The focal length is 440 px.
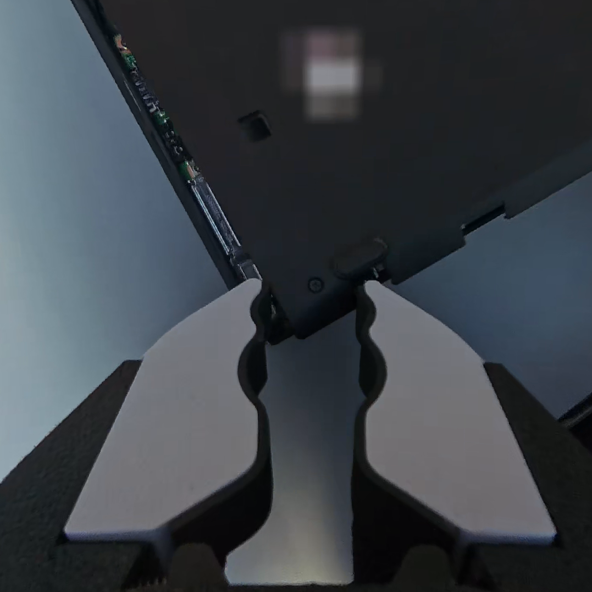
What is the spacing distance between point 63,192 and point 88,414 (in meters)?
0.112

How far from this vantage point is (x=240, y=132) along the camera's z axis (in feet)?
0.453

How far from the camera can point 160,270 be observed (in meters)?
0.174

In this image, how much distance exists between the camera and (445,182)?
145 mm

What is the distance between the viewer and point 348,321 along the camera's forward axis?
194mm

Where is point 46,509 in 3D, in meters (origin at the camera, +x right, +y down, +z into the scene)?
(-0.036, 0.031, 0.064)

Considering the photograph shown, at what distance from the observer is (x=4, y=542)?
0.060 m

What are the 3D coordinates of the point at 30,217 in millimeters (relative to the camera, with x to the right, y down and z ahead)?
(-94, -27, 162)

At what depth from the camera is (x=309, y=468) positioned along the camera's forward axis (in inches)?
7.48

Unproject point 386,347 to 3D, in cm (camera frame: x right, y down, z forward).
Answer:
(2.0, 1.2, 9.6)

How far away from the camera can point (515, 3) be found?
0.519 ft

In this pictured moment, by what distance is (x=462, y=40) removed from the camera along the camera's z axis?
0.153m

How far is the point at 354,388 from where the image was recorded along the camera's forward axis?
0.642 feet
